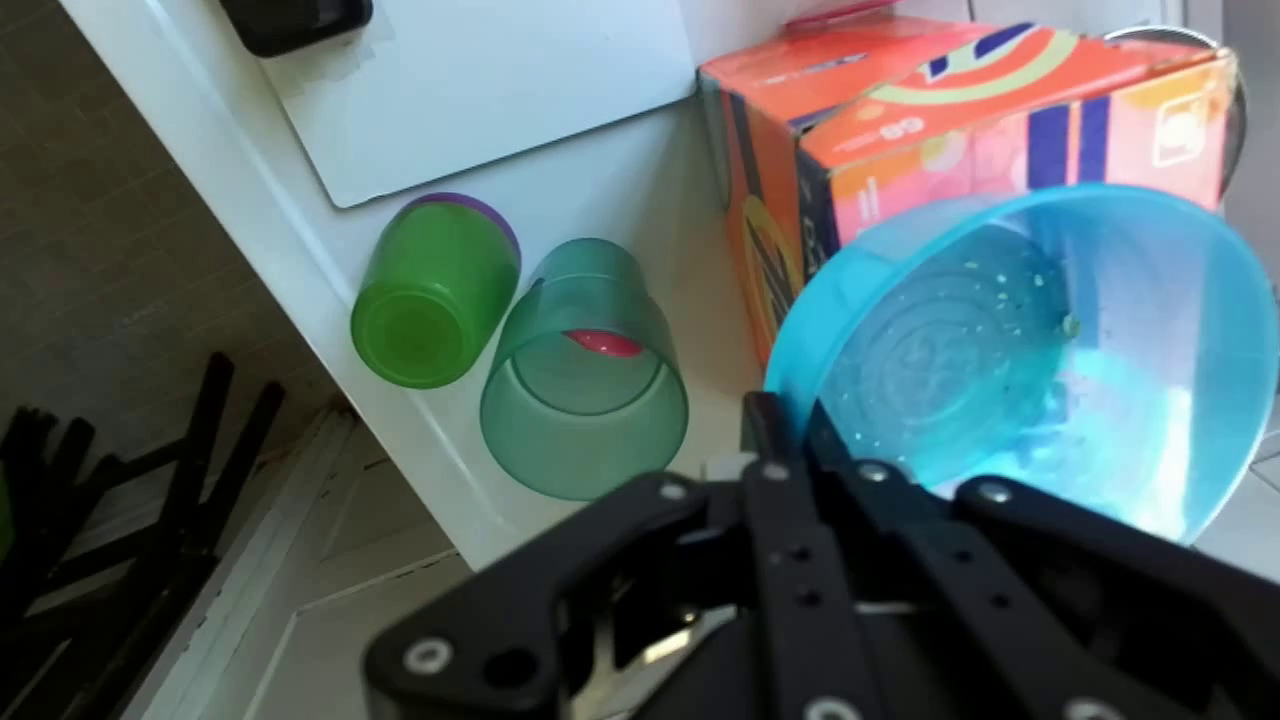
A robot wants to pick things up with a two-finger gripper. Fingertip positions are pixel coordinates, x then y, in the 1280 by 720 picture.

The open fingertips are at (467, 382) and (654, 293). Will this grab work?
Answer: Yes

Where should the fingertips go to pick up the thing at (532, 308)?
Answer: [[470, 371], [672, 313]]

